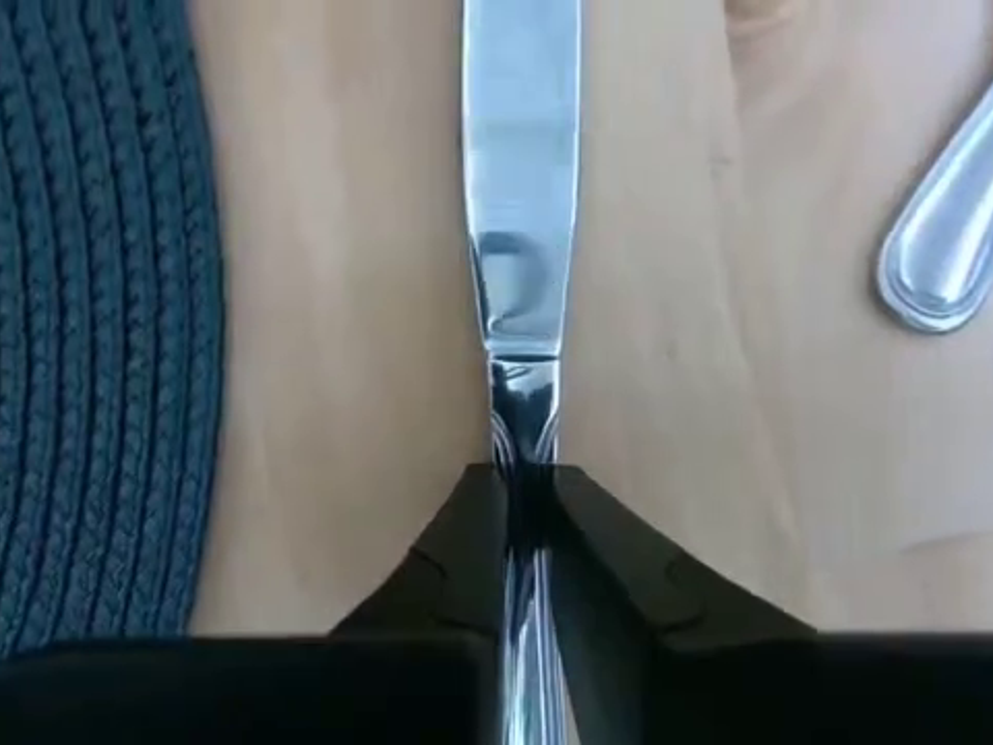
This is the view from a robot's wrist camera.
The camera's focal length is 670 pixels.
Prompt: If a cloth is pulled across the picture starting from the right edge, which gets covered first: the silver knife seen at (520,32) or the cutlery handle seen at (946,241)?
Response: the cutlery handle

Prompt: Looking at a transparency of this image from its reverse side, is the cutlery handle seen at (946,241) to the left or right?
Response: left

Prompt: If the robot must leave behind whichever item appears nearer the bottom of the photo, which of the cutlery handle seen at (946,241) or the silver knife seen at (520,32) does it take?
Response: the silver knife

